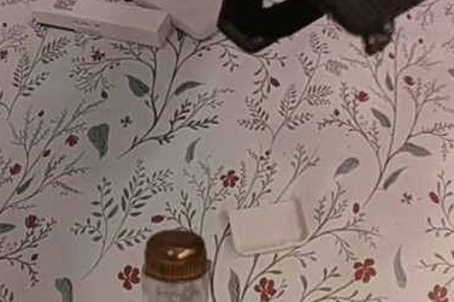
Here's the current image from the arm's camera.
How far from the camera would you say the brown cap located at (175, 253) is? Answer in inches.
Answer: 3.2 in
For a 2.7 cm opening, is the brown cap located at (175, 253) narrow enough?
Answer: yes
